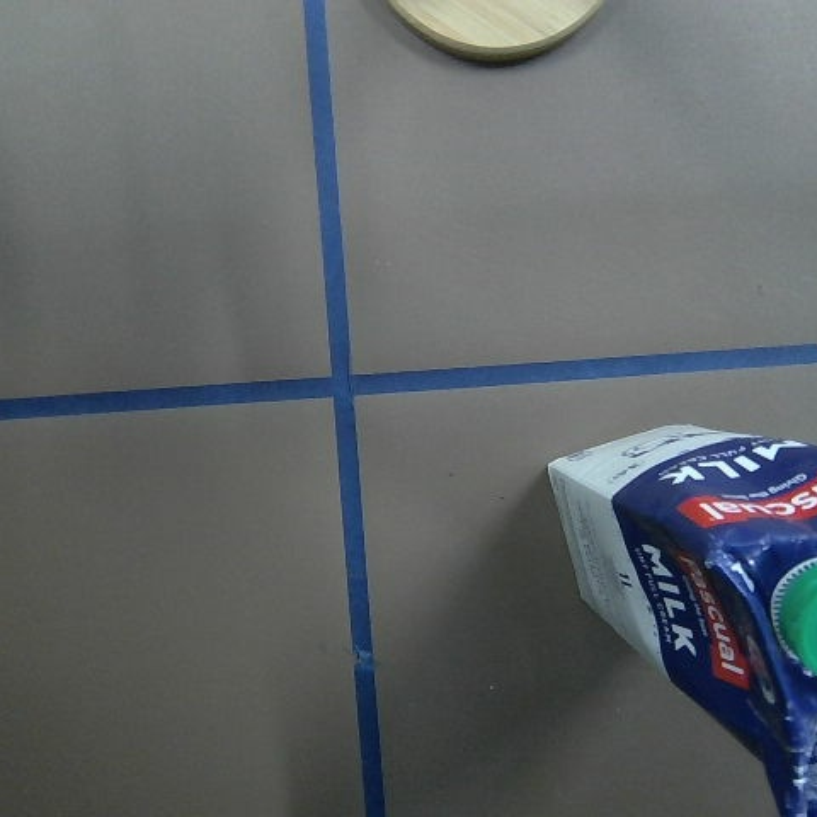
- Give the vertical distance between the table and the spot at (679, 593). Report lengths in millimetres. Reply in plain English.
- Relative to the table, the height of the spot at (679, 593) is 129 millimetres.
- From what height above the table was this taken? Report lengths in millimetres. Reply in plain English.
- The lens's height over the table is 378 millimetres.
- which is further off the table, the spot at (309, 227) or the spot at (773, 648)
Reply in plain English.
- Of the spot at (309, 227) and the spot at (773, 648), the spot at (773, 648) is higher.
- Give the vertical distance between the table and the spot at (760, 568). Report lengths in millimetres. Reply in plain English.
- The spot at (760, 568) is 182 millimetres above the table.
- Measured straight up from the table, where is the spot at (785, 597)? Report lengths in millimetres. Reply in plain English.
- Measured up from the table, the spot at (785, 597) is at 183 millimetres.
